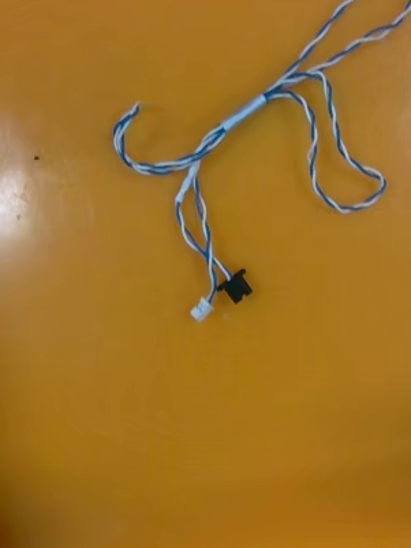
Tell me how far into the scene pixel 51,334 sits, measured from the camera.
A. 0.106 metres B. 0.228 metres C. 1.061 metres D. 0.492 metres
B

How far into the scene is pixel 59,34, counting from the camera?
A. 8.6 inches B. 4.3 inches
A

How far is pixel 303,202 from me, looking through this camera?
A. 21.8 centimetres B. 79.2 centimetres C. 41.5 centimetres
A

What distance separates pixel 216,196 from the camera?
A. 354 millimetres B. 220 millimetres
B

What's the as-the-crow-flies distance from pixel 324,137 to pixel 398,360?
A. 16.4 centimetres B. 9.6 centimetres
B

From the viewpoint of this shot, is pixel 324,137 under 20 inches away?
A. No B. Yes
B

